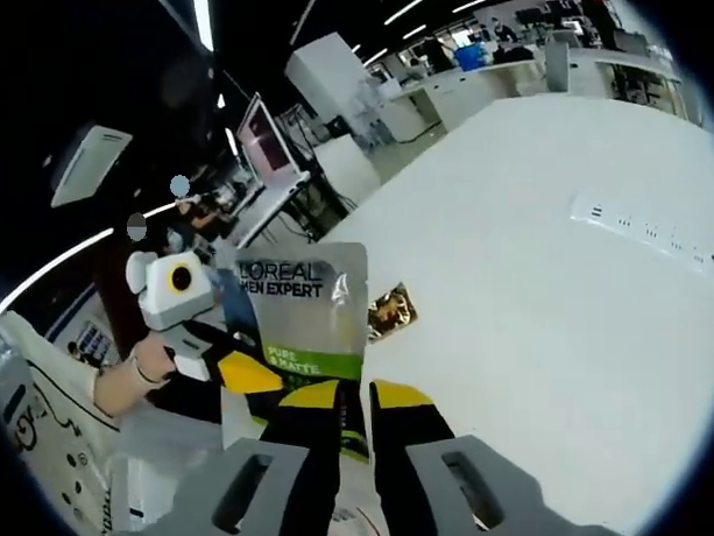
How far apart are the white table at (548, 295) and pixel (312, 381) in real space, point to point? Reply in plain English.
The direct distance between the white table at (548, 295) and pixel (312, 381) works out to 22.0 centimeters.
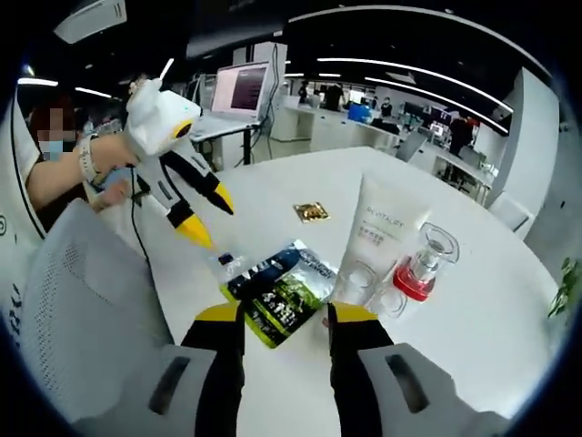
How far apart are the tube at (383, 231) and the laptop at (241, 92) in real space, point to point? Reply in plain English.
The direct distance between the tube at (383, 231) and the laptop at (241, 92) works out to 73.4 centimeters.
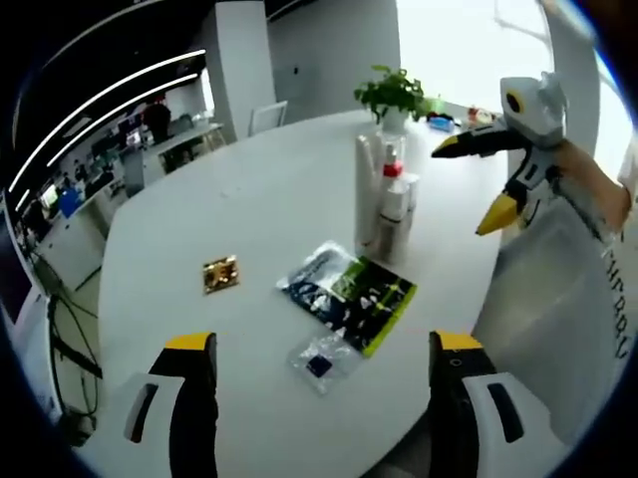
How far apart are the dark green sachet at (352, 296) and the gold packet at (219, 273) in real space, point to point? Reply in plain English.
The direct distance between the dark green sachet at (352, 296) and the gold packet at (219, 273) works out to 21.5 centimeters.
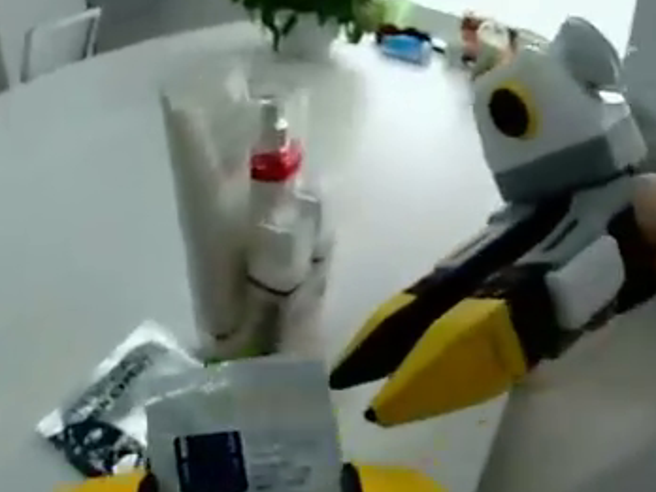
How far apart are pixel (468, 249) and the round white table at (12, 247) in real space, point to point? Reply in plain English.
The direct distance between pixel (468, 249) and the round white table at (12, 247) works out to 40.1 centimeters.
